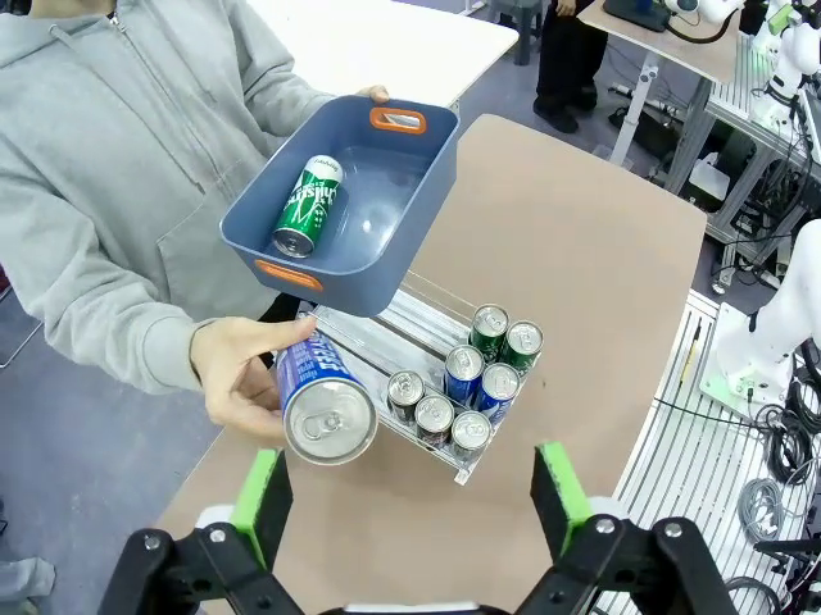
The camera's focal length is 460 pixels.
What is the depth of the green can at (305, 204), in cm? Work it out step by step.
Actual size: about 5.5 cm
Opposite edges: (289, 197), (328, 214)
Size in pixels = sqrt((328 - 289)^2 + (214 - 197)^2) = 43 px
Distance from the camera = focal length * actual size / size in pixels = 460 * 5.5 / 43 = 58.8 cm
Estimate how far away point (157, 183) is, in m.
0.532
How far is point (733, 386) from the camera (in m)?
0.821
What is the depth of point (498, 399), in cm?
58.9
